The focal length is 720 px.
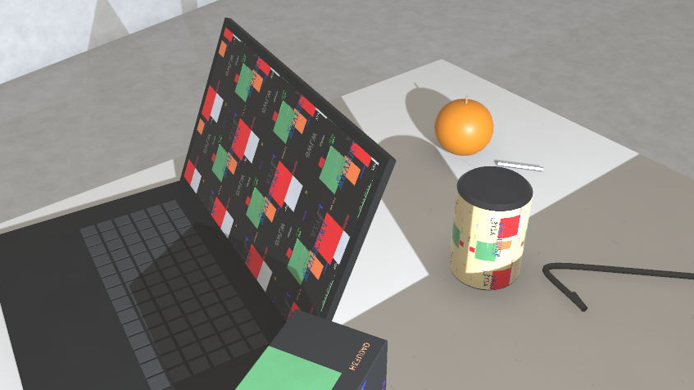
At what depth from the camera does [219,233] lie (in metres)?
0.800

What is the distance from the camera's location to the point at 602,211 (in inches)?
33.53

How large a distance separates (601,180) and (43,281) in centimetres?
65.9

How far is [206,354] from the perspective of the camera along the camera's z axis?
66.2cm

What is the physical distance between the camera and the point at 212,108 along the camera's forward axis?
0.827m

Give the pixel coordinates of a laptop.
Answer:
[197,247]

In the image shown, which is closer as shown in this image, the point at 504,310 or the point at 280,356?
the point at 280,356

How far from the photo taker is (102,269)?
2.484ft

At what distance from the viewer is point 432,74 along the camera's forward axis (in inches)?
45.19

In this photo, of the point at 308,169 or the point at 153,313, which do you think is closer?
the point at 308,169

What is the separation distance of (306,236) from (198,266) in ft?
0.525

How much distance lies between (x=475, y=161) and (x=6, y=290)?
57.0 cm

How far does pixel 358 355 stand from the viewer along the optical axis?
0.471 meters

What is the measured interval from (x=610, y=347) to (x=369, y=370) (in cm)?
32.2

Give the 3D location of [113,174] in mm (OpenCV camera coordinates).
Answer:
(-694, -60, 2156)

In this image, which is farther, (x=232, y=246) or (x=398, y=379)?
(x=232, y=246)

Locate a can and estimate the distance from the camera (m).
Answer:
[489,227], 0.692 m

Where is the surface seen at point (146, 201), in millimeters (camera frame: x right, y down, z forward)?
(-237, 7, 856)

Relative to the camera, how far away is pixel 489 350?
2.225ft
